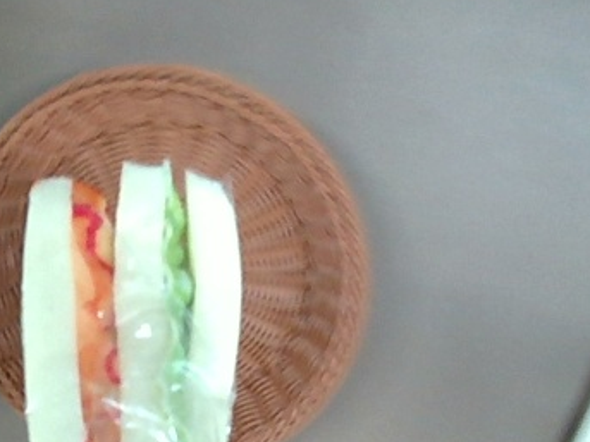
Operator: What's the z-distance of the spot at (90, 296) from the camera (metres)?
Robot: 0.134 metres.
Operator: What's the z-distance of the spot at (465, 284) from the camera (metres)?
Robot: 0.519 metres.
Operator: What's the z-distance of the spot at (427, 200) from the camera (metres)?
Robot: 0.508 metres.
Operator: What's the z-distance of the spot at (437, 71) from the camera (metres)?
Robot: 0.494 metres.
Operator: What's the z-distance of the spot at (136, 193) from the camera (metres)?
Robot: 0.156 metres.
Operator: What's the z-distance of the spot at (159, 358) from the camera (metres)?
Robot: 0.126 metres.
